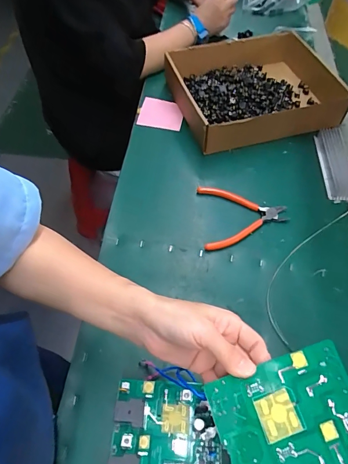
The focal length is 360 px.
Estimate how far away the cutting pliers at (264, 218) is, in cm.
57.4
